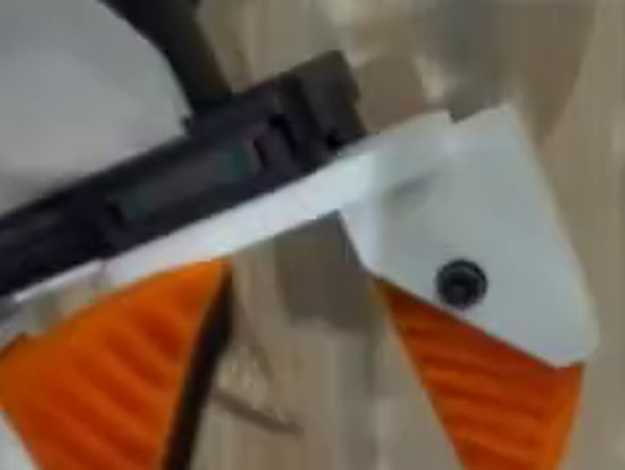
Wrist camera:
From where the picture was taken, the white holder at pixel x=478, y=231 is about 0.195 metres away.
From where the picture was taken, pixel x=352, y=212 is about 0.199 metres away.
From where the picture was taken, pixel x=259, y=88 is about 0.189 metres away.
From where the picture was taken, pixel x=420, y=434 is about 0.402 metres away.
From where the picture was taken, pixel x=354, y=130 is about 0.218 metres away.
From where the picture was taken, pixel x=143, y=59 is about 0.189 metres away.
